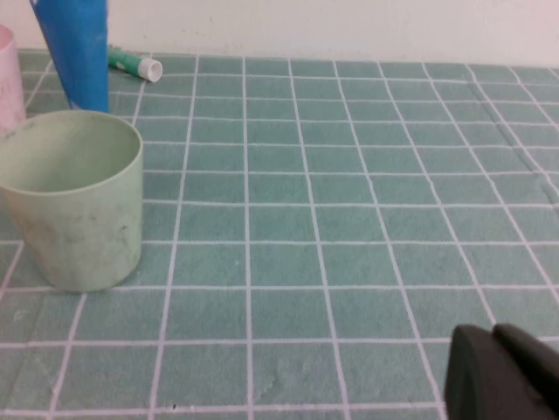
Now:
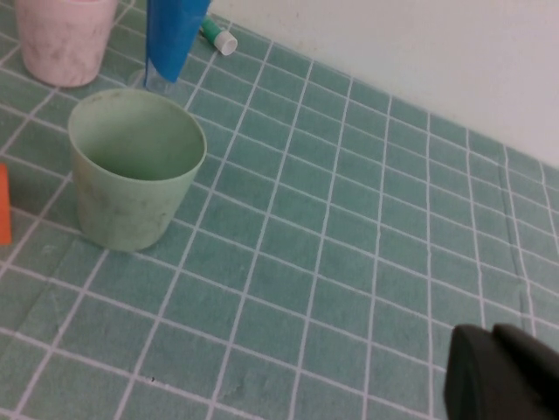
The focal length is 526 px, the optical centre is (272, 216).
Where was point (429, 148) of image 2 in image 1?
[390, 91]
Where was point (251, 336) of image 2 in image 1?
[270, 325]
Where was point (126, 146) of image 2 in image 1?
[65, 180]
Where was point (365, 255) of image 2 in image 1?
[364, 207]
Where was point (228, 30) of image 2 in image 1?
[149, 57]
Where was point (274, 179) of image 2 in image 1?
[242, 171]
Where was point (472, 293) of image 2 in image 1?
[492, 204]
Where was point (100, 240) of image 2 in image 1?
[70, 285]
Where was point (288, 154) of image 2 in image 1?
[249, 144]
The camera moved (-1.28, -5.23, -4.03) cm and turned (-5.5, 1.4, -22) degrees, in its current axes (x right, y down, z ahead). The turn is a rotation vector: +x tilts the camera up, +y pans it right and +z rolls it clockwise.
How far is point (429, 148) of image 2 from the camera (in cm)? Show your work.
In image 1: (390, 91)
Lens distortion: small
Without the rotation = (390, 91) rotated by (5.5, -1.4, 22) degrees = (428, 91)
Disparity in y = 91 − 148 = -57 px
Pixels from centre = 91 − 216 = -125 px
Depth = (focal length × move down − pixels from centre × move ahead) / disparity = (526 × (-5.23) − (-125) × (-4.03)) / (-57) = (-2750.98 − 503.75) / (-57) = -3254.73 / (-57) = 57.1 cm
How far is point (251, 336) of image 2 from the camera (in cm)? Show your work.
In image 1: (270, 325)
Lens distortion: small
Without the rotation = (270, 325) rotated by (5.5, -1.4, 22) degrees = (227, 264)
Disparity in y = 264 − 336 = -72 px
Pixels from centre = 264 − 216 = 48 px
Depth = (focal length × move down − pixels from centre × move ahead) / disparity = (526 × (-5.23) − 48 × (-4.03)) / (-72) = (-2750.98 − (-193.44)) / (-72) = -2557.54 / (-72) = 35.5 cm
